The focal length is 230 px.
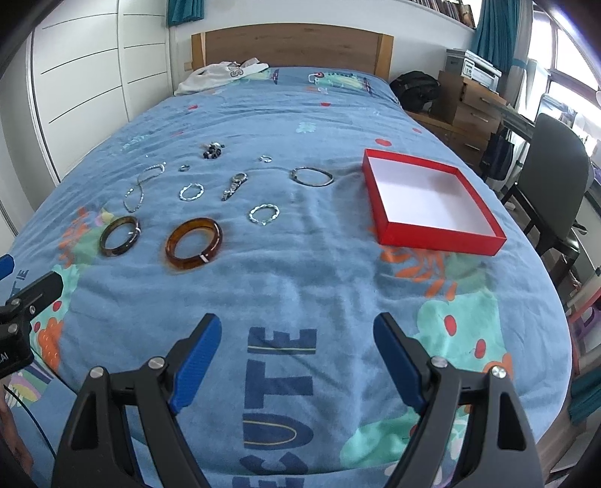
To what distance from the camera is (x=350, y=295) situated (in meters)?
0.225

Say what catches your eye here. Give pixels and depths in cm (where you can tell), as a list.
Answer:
- empty red box (428,198): 34.5 cm
- dark chair (552,180)

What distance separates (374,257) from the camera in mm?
254

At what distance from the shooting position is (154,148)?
45.9 cm

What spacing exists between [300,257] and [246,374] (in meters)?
0.132

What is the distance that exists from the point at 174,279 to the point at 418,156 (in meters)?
0.559

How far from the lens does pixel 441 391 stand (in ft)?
0.173

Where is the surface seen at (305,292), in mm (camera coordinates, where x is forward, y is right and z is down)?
(227, 8, 39)

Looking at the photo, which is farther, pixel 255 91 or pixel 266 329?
pixel 255 91

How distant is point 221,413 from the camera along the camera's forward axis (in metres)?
0.153

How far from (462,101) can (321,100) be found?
1.181 meters

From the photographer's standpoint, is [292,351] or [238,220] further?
[238,220]

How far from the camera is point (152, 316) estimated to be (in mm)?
198

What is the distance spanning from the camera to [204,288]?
0.223 meters

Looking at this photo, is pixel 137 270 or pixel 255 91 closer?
pixel 137 270

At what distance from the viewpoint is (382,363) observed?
7.14 inches

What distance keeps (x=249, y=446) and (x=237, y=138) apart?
0.544m

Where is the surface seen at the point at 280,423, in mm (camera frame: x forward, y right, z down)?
(152, -13, 142)
